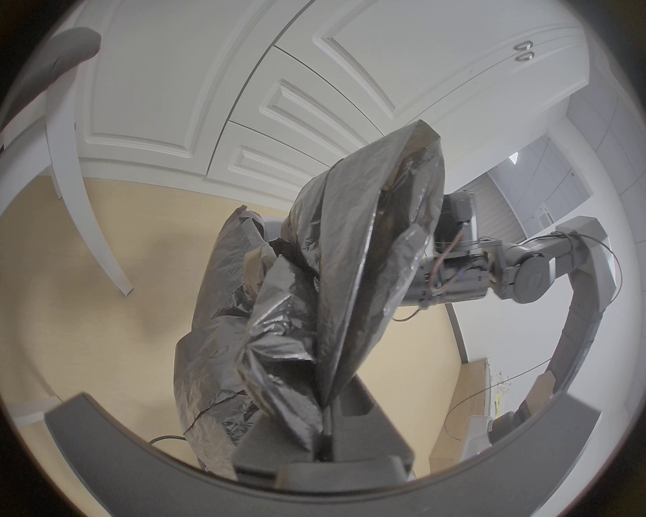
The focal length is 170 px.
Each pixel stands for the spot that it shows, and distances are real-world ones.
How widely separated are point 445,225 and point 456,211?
0.060 ft

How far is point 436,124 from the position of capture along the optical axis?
400 millimetres

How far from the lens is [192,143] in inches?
11.99

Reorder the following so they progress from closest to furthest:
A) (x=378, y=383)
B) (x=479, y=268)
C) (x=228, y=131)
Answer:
(x=479, y=268) < (x=228, y=131) < (x=378, y=383)

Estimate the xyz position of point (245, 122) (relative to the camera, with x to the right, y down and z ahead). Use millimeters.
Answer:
(-171, -309, 309)

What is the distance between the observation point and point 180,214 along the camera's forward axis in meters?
0.40

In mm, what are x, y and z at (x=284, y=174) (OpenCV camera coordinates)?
(-113, -260, 495)

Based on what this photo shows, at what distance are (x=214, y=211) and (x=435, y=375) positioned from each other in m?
1.67

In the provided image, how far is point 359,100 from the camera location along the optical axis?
0.32m

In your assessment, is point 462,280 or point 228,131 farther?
point 228,131

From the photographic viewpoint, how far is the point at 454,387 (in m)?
1.23

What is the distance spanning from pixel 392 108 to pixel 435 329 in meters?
1.62

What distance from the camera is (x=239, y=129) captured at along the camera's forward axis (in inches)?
12.64

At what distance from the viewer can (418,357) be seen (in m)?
0.93

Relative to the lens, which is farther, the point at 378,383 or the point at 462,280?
the point at 378,383

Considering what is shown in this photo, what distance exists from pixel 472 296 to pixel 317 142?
0.48 m

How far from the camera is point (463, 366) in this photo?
5.029 feet

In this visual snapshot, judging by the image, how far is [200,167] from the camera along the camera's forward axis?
0.38 metres

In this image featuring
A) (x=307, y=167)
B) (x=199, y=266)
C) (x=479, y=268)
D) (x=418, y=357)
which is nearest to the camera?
(x=479, y=268)

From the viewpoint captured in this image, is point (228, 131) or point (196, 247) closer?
point (228, 131)

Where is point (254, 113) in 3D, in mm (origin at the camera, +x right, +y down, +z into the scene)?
(-146, -320, 297)

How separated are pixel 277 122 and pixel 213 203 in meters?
0.31

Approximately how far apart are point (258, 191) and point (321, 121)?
296mm
